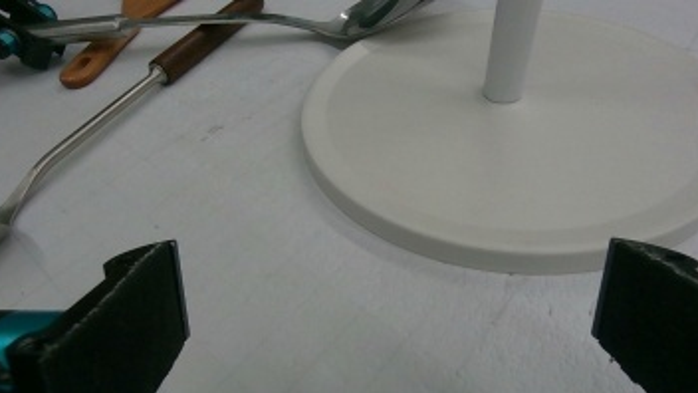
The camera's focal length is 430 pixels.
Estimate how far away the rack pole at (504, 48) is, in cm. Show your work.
Actual size: about 1.8 cm
Edges: (489, 45), (528, 53)
Size in the image = sqrt((528 - 489)^2 + (53 - 45)^2) = 40 px
Depth = focal length * actual size / size in the image = 430 * 1.8 / 40 = 19.4 cm
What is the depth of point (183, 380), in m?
0.147
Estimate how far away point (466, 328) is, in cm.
14.8
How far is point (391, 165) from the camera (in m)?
0.192
